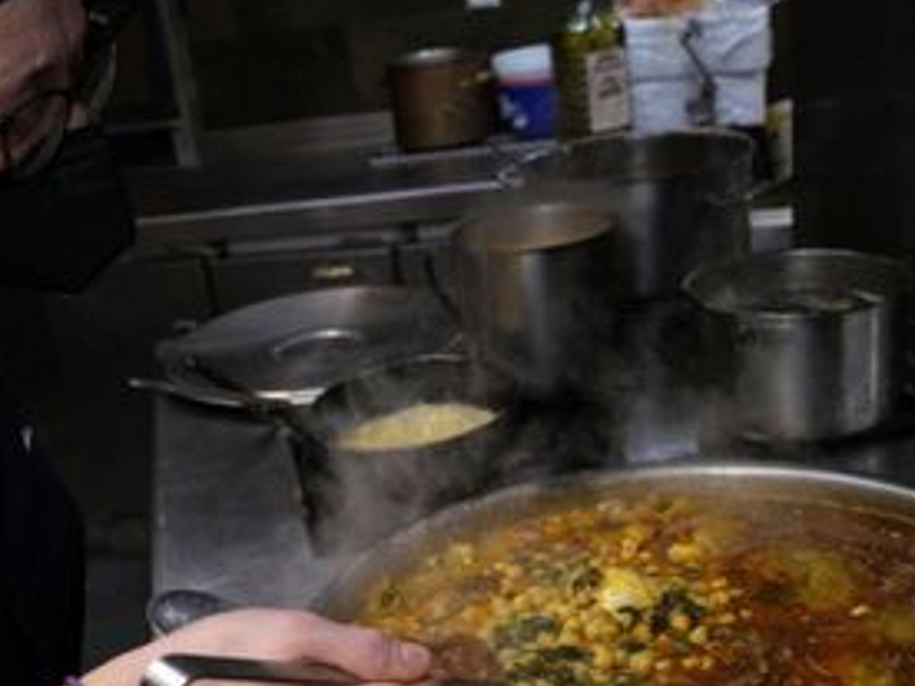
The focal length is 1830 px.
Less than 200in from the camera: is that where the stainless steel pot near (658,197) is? yes
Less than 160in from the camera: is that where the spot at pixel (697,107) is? yes
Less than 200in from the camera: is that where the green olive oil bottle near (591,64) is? yes
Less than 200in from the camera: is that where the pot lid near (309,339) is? yes
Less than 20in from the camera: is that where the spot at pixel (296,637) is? no
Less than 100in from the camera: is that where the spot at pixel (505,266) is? yes
